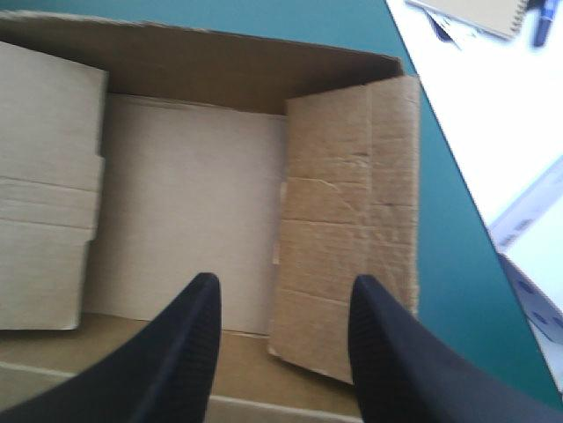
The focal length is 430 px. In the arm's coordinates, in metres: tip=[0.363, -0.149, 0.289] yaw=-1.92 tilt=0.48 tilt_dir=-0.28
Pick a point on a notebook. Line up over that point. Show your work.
Notebook: at (479, 13)
Going straight down, the gripper lands at: (290, 270)
Gap right in the picture: about 0.181 m
Gap up in the picture: about 0.243 m
Picture right, in the arm's axes = (cos(yaw), sin(yaw)) = (cos(-1.92), sin(-1.92)) = (-0.342, -0.940)
Picture up, in the arm's axes = (-sin(yaw), cos(yaw)) = (0.940, -0.342)
Move = gap right * picture right + gap up * picture up = 0.181 * (-0.342, -0.940) + 0.243 * (0.940, -0.342) = (0.167, -0.253) m
Target = tip + move = (0.363, -0.149) + (0.167, -0.253) = (0.530, -0.402) m
Length of the move = sqrt(0.167^2 + (-0.253)^2) = 0.303 m
Already lined up (within 0.02 m)? 0.303 >= 0.02, so no
